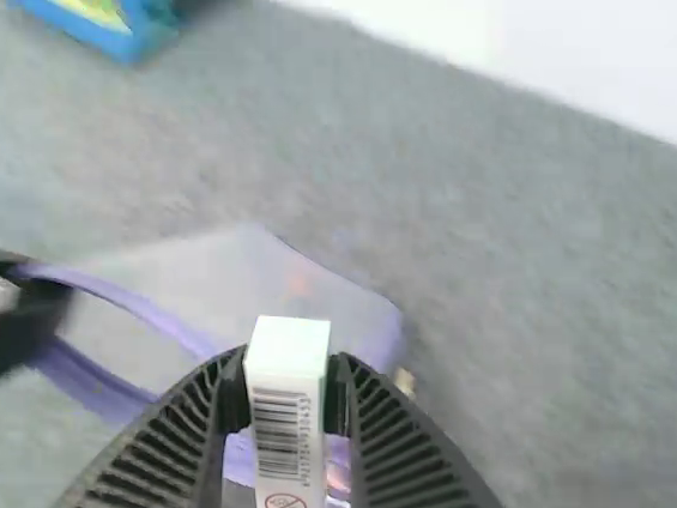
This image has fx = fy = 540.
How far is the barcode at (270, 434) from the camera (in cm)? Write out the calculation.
Physical size: about 1.1 cm
Endpoints: (254, 434), (300, 434)
Size in pixels = 300 - 254 = 46 px
Depth = focal length * physical size / size in pixels = 540 * 1.1 / 46 = 12.9 cm
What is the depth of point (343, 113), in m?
0.473
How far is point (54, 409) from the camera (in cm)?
34.3
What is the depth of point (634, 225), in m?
0.397
